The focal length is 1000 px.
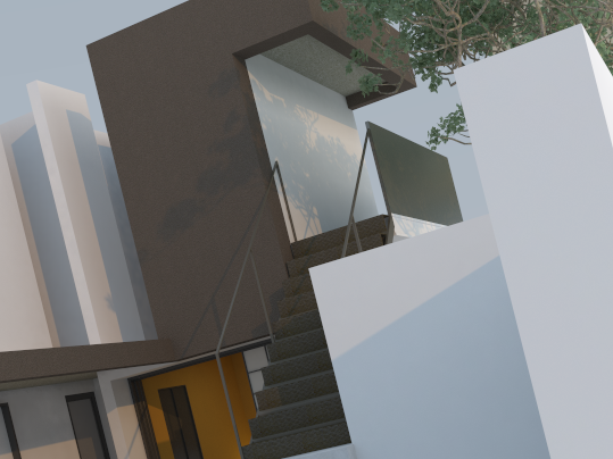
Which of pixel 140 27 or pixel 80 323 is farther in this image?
pixel 80 323

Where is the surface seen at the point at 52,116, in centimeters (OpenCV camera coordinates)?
(-310, -136, 1275)

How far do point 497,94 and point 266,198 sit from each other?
284 inches

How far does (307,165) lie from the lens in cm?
1238

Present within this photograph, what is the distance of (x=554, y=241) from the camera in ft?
12.1

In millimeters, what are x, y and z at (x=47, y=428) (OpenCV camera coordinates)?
(-3133, 2399, 12017)

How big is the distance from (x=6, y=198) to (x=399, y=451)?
6858mm

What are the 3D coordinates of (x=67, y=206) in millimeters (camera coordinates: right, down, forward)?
(-2886, -264, 12433)

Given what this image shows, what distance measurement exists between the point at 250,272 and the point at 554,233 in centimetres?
754

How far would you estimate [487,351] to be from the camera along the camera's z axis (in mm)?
7795

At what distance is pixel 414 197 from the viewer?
39.2 feet

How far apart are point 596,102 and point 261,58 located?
28.3 ft

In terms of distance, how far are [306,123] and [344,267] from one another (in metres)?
4.74

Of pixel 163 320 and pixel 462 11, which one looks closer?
pixel 462 11

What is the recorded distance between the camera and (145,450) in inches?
482

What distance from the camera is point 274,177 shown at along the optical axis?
1135cm

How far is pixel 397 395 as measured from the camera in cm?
807

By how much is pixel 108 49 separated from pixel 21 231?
8.52 feet

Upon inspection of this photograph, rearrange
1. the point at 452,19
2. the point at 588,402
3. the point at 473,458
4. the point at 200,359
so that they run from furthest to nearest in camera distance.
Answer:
the point at 200,359 → the point at 452,19 → the point at 473,458 → the point at 588,402

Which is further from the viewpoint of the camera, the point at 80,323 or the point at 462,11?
the point at 80,323

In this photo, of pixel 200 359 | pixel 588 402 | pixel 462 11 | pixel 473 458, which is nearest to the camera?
pixel 588 402

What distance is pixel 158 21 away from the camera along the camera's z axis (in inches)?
459

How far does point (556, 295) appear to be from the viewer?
3.66 meters
